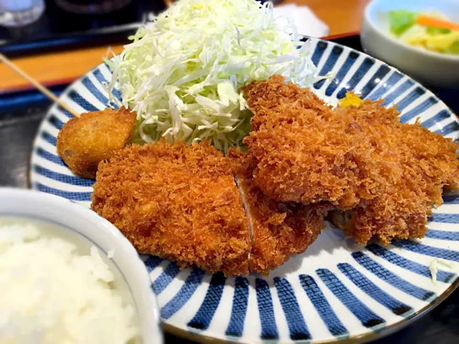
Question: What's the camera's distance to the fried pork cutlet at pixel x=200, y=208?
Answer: The depth of the fried pork cutlet at pixel x=200, y=208 is 29.0 centimetres.

